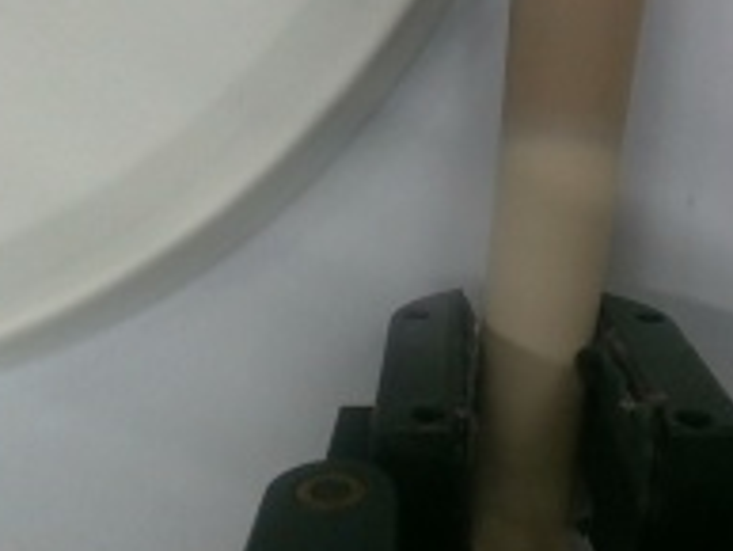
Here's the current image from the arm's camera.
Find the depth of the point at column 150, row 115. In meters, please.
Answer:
Approx. 0.11 meters
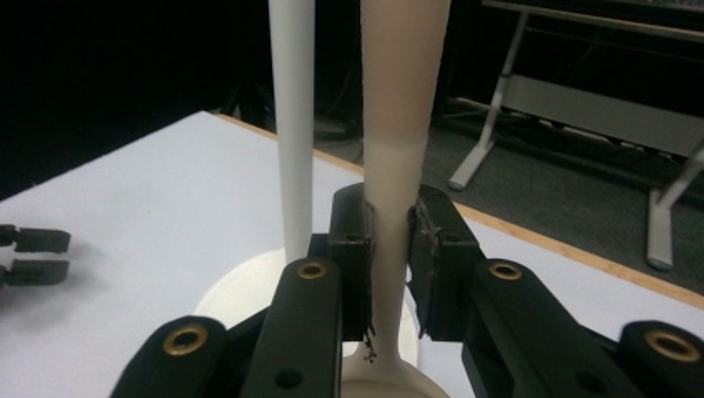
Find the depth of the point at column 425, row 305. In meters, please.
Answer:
Approx. 0.08 meters
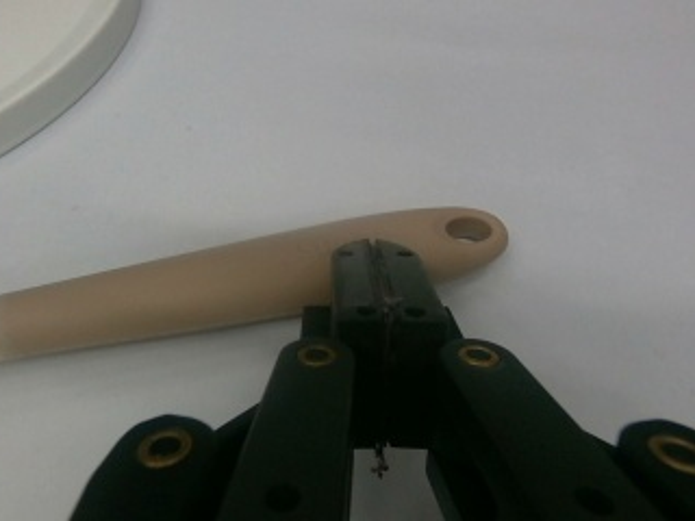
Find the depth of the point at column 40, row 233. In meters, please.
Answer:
Approx. 0.13 meters
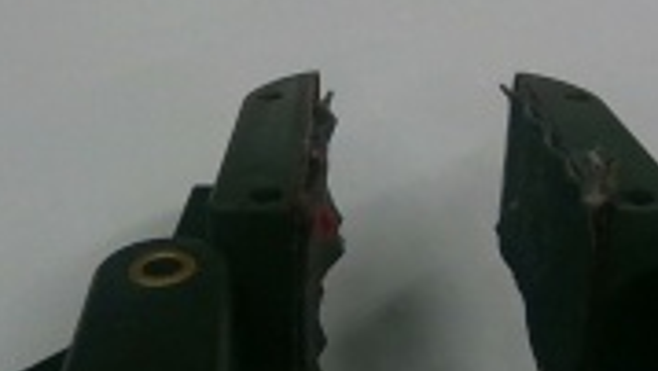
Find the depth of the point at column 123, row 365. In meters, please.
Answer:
Approx. 0.06 meters
